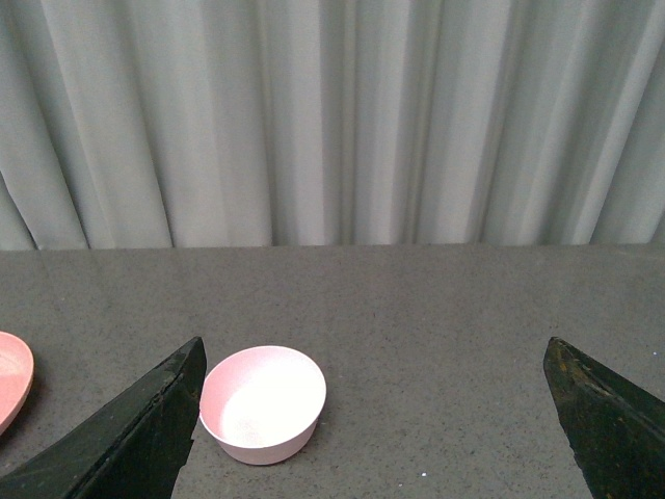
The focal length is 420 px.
In camera coordinates, the bowl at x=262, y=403 has a depth of 43.9 centimeters.
Aligning the fingers with the bowl, as seen in the wrist camera, takes a vertical move of 28.7 centimeters down.
To line the gripper up with the bowl, it needs to move 8.4 centimeters to the left.
